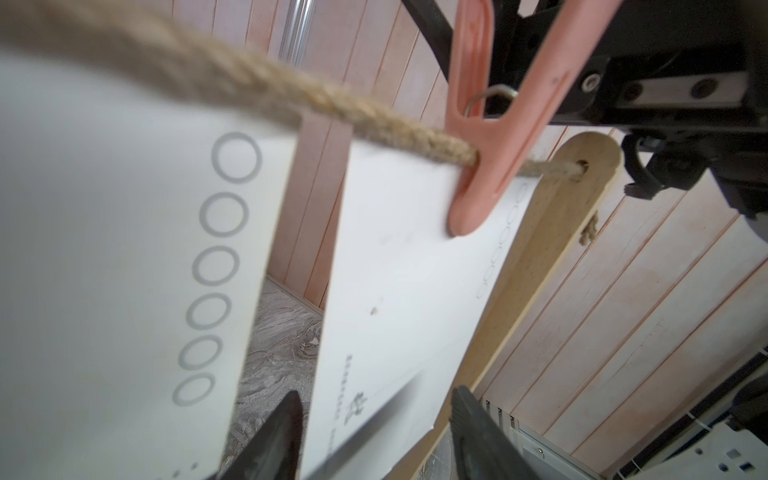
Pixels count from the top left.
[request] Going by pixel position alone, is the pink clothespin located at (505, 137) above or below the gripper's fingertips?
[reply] Above
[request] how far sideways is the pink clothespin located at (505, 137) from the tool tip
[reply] Right 0.030 m
